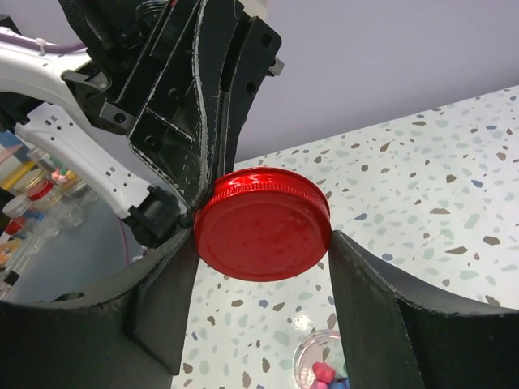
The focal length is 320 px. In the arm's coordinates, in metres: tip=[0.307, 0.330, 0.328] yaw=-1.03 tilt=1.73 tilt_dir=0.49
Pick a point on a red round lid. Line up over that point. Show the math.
Red round lid: at (263, 228)
Going straight down, the gripper lands at: (262, 237)
Error right in the picture: about 0.005 m
Error up in the picture: about -0.007 m (as if seen from straight overhead; perspective puts the point's pixel above the landing spot)
Picture right, in the arm's axes = (cos(yaw), sin(yaw)) = (cos(-1.03), sin(-1.03)) = (0.515, -0.857)
Picture up, in the arm's axes = (-sin(yaw), cos(yaw)) = (0.857, 0.515)
Move = error right * picture right + error up * picture up = 0.005 * (0.515, -0.857) + (-0.007) * (0.857, 0.515) = (-0.003, -0.008) m
Goal = tip + move = (0.307, 0.330) + (-0.003, -0.008) = (0.304, 0.322) m
Distance to move = sqrt((-0.003)^2 + (-0.008)^2) = 0.009 m
Lined up before the move (within 0.02 m)? 0.009 < 0.02, so yes
